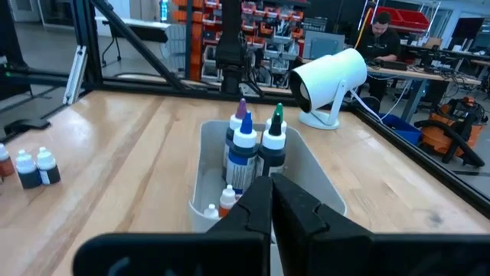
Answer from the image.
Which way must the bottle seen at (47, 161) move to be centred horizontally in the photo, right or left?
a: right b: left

a

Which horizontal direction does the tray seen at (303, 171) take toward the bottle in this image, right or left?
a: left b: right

a

